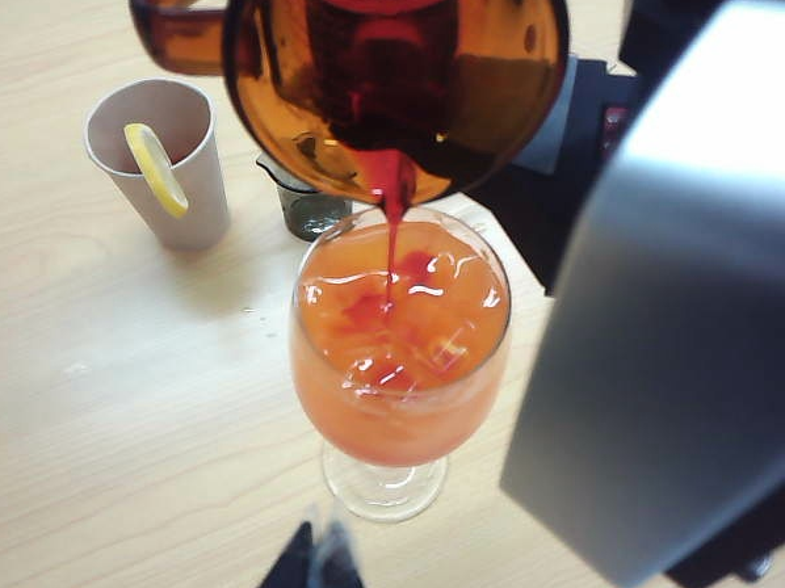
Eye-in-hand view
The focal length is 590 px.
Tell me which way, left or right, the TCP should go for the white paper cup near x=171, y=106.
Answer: left
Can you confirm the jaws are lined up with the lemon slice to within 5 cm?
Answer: no
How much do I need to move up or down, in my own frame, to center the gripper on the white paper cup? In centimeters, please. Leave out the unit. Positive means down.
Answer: -0.9
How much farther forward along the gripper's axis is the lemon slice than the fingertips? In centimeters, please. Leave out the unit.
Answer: 23.7
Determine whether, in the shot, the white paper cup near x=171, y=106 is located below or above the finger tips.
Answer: above
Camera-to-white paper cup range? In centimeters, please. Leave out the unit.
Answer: 37.3
